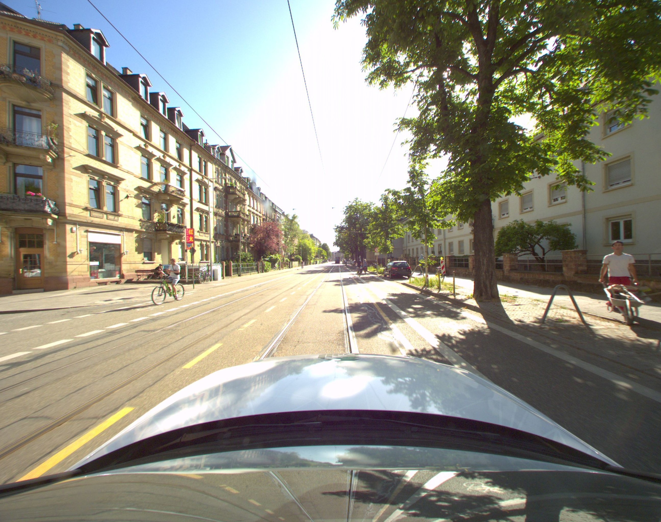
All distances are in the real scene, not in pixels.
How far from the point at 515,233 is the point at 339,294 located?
12411mm

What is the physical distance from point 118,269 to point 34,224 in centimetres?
531

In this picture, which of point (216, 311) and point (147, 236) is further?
point (147, 236)

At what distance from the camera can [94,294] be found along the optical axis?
41.8ft

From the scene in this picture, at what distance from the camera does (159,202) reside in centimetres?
2353

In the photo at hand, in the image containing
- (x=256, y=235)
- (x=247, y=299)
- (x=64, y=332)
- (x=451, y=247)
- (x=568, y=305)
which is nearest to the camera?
(x=64, y=332)

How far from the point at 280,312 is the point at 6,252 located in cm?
1839

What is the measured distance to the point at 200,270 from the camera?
19.5 m

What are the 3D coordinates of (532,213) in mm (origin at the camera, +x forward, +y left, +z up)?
(19225, -15342, 3522)

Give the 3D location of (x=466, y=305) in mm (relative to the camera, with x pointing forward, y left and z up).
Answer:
(7806, -4128, -1428)

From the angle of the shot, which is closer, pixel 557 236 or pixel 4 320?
pixel 4 320

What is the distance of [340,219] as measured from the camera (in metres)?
53.0

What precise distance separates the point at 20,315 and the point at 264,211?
50.7 m

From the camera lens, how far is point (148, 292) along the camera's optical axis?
43.1 feet

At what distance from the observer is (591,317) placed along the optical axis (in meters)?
5.89

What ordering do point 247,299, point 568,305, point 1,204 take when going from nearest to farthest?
point 568,305 < point 247,299 < point 1,204

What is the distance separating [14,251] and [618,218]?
33835mm

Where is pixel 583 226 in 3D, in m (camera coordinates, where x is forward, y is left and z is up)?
(15.24, -15.30, 2.00)

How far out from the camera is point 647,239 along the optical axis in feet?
39.7

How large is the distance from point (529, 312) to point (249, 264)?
2917cm

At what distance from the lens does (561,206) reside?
16.7 meters

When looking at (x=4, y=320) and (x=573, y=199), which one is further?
(x=573, y=199)

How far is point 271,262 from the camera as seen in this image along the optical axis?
4071cm
